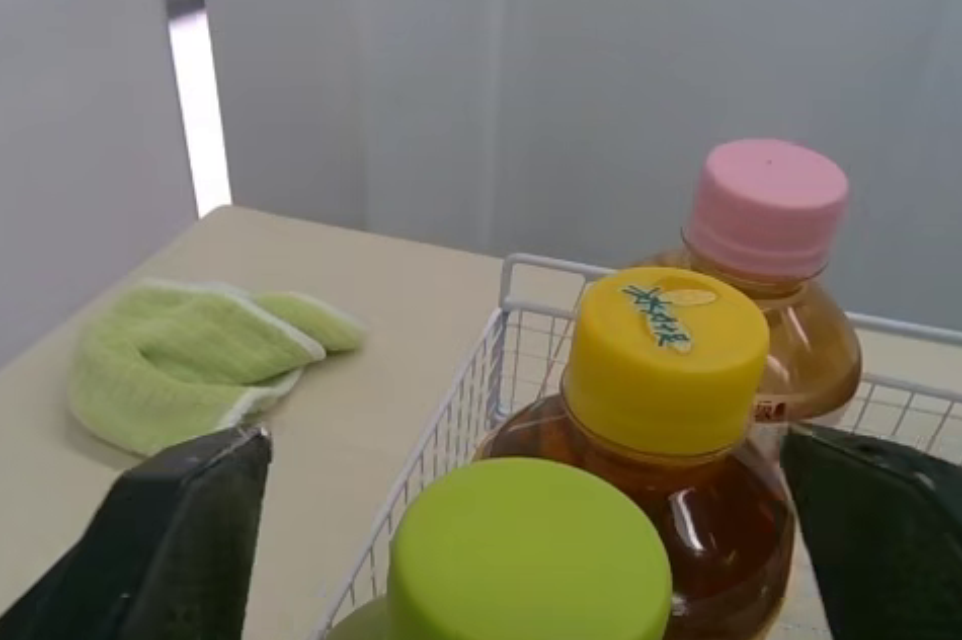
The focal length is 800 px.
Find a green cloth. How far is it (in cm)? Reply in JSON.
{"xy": [183, 361], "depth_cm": 51.5}
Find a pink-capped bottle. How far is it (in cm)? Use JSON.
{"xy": [772, 197], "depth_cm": 15.6}
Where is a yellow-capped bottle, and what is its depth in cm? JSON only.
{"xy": [651, 412], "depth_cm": 12.0}
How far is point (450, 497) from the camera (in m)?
0.086
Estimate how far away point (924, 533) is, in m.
0.073
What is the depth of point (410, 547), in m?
0.079
